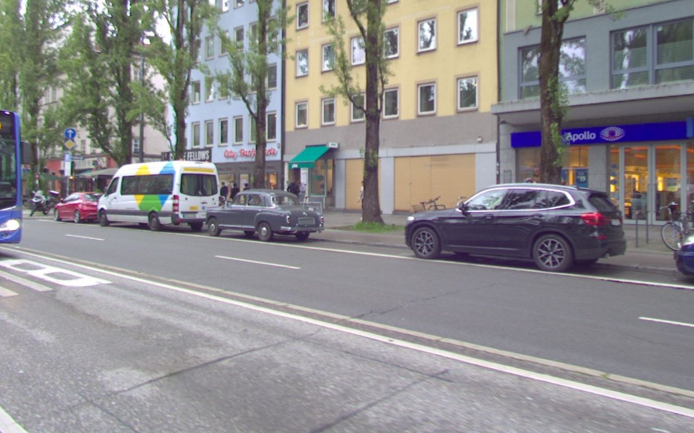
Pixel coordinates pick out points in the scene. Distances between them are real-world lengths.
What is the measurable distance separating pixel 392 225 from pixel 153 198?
29.6ft

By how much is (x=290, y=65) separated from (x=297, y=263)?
2309 cm

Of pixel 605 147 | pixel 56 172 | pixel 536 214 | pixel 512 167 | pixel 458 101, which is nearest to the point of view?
pixel 536 214

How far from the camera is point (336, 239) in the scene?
17.2 metres

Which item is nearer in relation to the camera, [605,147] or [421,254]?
[421,254]

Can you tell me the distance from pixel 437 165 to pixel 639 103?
30.3 feet

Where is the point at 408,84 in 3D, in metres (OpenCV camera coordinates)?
(3.02, -6.28, 26.38)

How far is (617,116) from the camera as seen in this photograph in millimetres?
19732

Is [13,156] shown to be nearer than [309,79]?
Yes

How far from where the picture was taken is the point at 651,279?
952 cm

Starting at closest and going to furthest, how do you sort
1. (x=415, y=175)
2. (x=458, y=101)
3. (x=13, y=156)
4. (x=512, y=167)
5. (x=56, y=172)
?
(x=13, y=156) < (x=512, y=167) < (x=458, y=101) < (x=415, y=175) < (x=56, y=172)

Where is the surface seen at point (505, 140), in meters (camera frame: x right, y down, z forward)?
(6.68, -3.08, 22.79)

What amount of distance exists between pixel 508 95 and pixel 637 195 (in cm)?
721

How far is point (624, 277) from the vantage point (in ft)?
31.8

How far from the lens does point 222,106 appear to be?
37.1 metres

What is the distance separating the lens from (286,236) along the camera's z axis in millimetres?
16895

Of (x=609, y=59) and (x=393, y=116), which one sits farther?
(x=393, y=116)

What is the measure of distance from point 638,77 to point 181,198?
17026 mm

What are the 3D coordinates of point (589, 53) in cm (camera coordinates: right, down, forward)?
(919, -599, 2027)

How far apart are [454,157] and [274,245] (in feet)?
38.7

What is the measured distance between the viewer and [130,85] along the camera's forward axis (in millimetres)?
33032

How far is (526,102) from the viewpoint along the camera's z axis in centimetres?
2015

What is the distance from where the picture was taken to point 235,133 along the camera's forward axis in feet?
120
